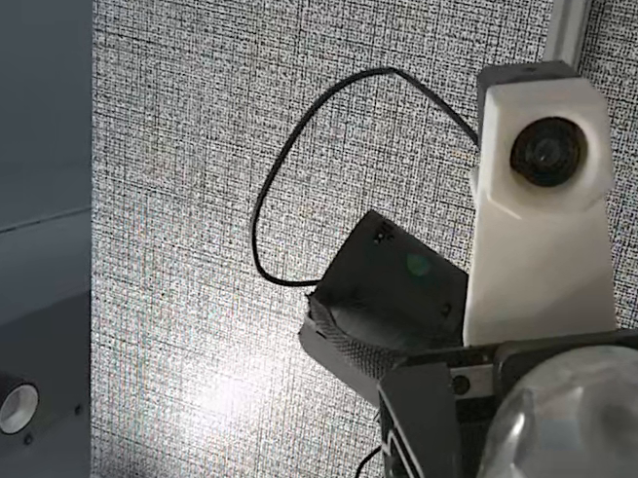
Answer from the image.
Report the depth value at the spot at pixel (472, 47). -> About 69.7 cm
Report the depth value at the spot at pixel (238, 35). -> About 81.7 cm
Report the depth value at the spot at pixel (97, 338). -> About 99.3 cm
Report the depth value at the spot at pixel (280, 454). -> About 91.6 cm
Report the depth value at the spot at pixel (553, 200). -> About 17.5 cm
